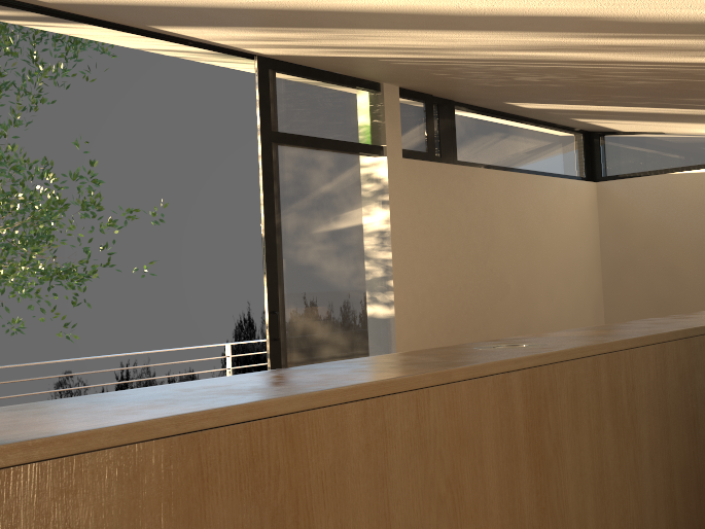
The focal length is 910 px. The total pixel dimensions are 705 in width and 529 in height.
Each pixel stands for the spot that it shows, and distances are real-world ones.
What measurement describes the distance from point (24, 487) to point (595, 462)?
1087mm

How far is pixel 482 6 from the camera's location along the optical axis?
137 inches

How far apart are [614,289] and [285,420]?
294 inches

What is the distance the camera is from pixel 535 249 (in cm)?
739

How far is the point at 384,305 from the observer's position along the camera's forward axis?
6.00 m

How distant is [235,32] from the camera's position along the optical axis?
4.57 meters

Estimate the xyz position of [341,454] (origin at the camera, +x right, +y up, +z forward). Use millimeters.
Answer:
(-14, -238, 1152)

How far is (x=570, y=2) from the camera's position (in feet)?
10.8

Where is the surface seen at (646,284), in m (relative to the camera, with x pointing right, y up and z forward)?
(2.61, -0.18, 7.92)

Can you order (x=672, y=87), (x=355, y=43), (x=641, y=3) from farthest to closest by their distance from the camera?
(x=672, y=87)
(x=355, y=43)
(x=641, y=3)

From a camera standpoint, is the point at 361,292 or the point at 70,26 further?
the point at 361,292

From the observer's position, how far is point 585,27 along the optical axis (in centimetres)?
370

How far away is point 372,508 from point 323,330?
14.4 feet

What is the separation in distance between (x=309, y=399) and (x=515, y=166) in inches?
256

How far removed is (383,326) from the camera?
5983mm

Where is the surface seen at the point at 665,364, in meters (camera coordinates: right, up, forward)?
(0.66, -0.21, 1.88)

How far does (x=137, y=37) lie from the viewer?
5.06 m

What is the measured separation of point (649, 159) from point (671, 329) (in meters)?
6.41

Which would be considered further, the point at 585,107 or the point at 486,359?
the point at 585,107

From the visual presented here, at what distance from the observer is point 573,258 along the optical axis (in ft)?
25.8

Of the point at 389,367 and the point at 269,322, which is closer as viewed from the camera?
the point at 389,367

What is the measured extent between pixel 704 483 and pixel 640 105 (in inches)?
180

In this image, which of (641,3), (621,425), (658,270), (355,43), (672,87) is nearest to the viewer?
(621,425)
